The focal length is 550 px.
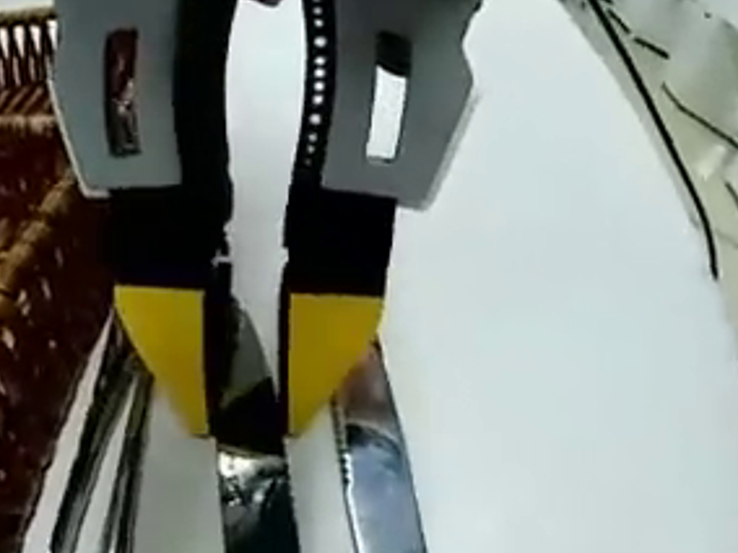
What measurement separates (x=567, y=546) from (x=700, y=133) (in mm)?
2926

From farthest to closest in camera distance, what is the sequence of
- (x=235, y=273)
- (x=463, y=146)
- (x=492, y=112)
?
(x=492, y=112), (x=463, y=146), (x=235, y=273)

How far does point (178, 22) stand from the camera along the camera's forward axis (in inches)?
3.66

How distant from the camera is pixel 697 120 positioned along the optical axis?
8.282 feet

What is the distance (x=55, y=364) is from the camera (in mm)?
122

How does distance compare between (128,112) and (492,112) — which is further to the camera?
(492,112)

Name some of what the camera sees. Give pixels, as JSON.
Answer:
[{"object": "black cable", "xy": [663, 133]}]

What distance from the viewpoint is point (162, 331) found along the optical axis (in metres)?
0.115

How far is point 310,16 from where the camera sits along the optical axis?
0.102 m

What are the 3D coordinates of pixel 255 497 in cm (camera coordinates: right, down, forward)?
(-2.8, 5.5, 12.7)

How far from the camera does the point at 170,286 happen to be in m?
0.112

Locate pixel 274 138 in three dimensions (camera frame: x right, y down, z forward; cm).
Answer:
(-3.9, -6.2, 23.6)

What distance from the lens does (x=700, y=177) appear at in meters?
2.001

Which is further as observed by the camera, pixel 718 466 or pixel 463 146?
pixel 463 146

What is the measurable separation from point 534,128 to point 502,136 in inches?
1.28

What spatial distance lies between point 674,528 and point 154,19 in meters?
0.204

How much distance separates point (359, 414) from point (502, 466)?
0.150 ft

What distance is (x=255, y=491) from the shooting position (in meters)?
0.128
